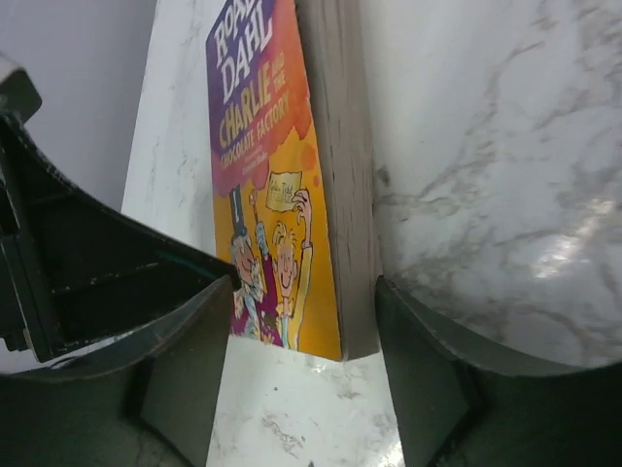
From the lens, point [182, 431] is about 9.2 cm away.
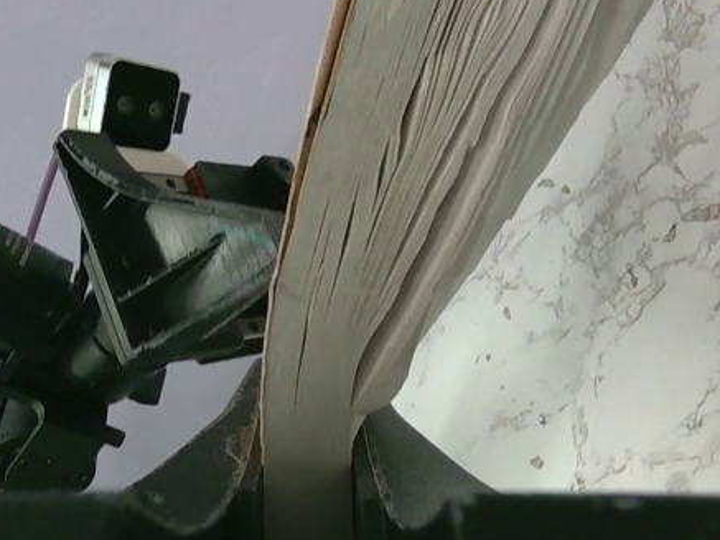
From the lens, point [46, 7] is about 65.1 cm away.
